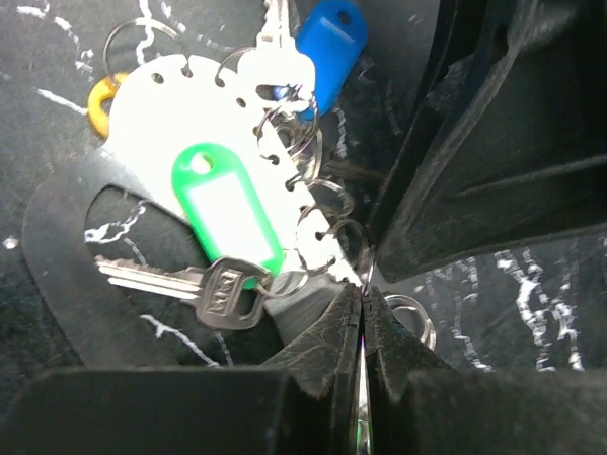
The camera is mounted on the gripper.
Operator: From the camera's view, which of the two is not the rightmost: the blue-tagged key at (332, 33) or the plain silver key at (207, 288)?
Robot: The plain silver key
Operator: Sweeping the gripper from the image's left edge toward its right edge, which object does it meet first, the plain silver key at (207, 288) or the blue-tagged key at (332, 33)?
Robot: The plain silver key
